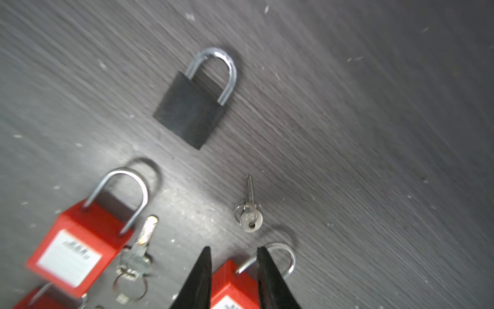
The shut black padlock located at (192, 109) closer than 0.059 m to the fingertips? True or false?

False.

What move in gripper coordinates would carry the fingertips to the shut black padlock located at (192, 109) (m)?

0.023 m to the left, then 0.065 m up, then 0.037 m forward.

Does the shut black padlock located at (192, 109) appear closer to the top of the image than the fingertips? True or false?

True.

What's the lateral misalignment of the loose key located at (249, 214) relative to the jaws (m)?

0.012 m to the right.

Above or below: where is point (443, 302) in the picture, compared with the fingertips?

Below.

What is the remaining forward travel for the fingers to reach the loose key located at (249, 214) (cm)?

3.2 cm.

